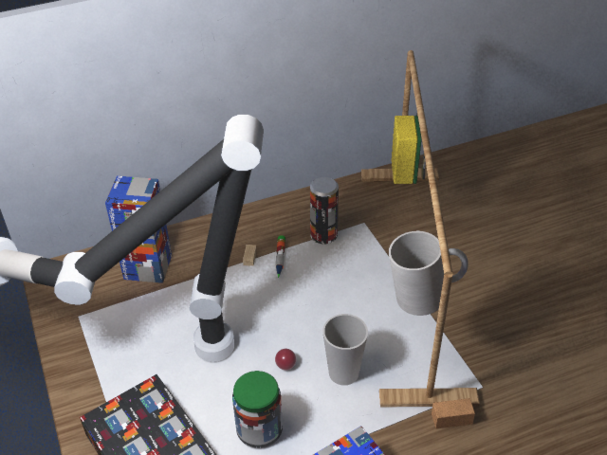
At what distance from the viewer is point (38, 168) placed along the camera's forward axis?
1.666 meters

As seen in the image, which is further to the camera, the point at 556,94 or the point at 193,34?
the point at 556,94

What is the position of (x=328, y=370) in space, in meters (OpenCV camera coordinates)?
(0.042, 0.237, 1.401)

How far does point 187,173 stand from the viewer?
1.148m

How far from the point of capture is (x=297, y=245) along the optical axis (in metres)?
1.633

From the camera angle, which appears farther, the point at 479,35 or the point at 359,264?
the point at 479,35

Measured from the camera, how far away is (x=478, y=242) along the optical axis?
163.7 cm

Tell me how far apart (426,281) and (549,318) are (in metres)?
0.392

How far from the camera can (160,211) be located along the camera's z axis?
45.70 inches

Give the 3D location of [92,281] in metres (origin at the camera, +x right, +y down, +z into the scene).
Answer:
(-0.304, 0.077, 1.213)

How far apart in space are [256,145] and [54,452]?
5.230 ft

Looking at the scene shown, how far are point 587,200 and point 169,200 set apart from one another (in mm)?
948

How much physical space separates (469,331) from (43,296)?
2.550 ft

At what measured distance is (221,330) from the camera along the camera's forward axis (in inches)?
55.57

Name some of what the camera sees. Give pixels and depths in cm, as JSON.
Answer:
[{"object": "block", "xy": [249, 255], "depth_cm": 159.6}, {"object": "sponge", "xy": [406, 149], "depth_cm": 144.2}]

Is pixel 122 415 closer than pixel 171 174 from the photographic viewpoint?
Yes

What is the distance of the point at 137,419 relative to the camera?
4.259 feet

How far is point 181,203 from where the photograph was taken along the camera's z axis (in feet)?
3.795
